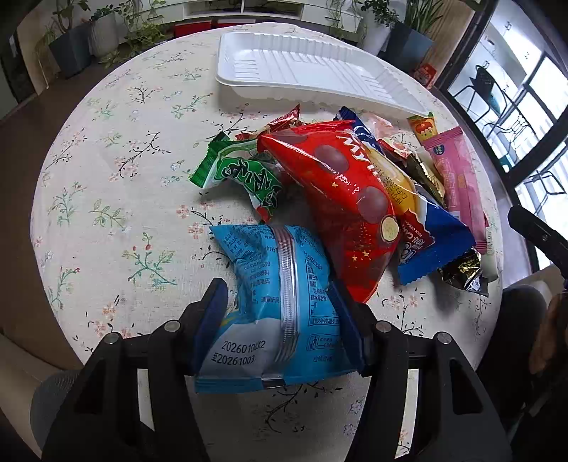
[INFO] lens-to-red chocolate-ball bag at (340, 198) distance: 9 cm
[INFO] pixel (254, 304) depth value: 8 cm
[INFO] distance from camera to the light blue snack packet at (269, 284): 9 cm
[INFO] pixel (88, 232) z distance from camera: 12 cm
